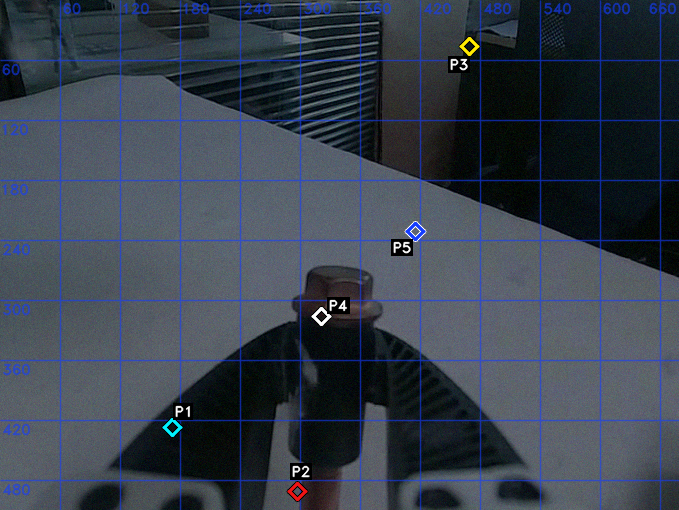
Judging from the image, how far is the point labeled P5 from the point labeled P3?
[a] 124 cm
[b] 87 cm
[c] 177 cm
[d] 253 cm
a
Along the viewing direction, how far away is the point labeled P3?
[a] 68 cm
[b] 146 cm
b
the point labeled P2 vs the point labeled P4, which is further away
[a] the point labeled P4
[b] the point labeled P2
b
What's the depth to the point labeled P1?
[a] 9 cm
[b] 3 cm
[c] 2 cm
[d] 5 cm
a
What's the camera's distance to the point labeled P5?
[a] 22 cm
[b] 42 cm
b
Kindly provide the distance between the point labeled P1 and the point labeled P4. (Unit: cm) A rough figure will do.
4 cm
